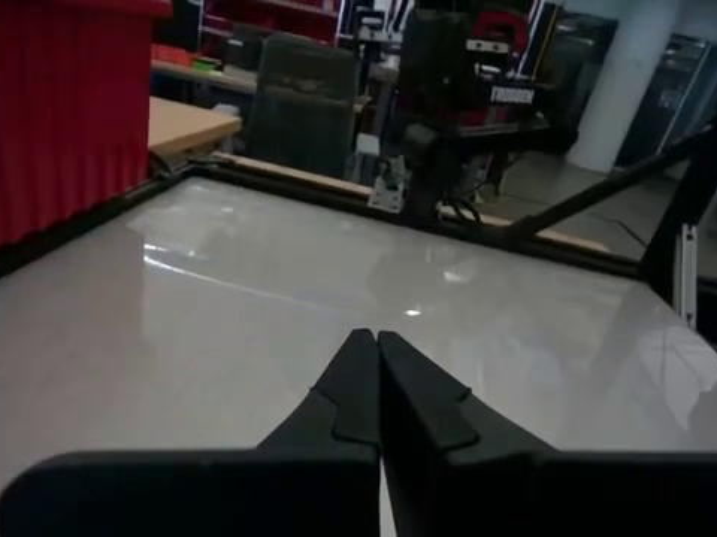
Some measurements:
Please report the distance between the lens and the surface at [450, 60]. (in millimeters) 525mm.
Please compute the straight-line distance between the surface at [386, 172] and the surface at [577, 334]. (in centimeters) 41.0cm.
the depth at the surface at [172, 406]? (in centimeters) 32.9cm.
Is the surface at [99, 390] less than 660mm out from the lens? Yes.
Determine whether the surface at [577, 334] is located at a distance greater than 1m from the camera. No.
